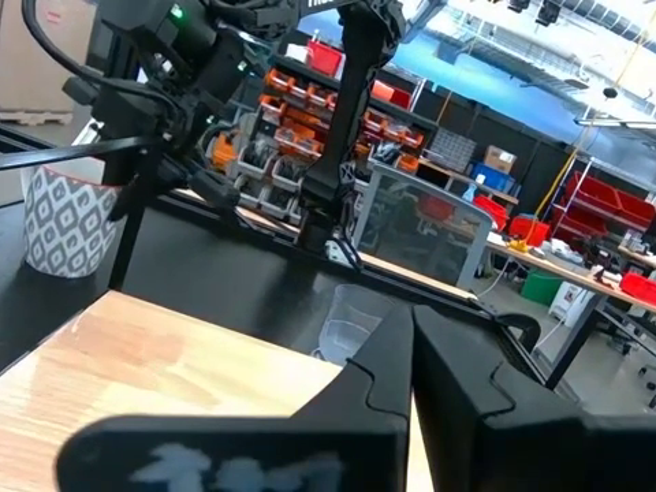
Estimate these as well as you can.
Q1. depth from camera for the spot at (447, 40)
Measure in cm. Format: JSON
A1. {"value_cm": 446.5}

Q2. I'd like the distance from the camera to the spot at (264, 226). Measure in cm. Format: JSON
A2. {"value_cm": 78.0}

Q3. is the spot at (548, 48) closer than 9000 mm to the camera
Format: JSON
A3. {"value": true}

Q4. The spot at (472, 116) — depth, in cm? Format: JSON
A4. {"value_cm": 426.0}

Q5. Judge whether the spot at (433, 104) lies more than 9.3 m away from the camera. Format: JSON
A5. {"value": false}

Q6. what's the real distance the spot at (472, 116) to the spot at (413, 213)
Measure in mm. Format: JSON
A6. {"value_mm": 3194}

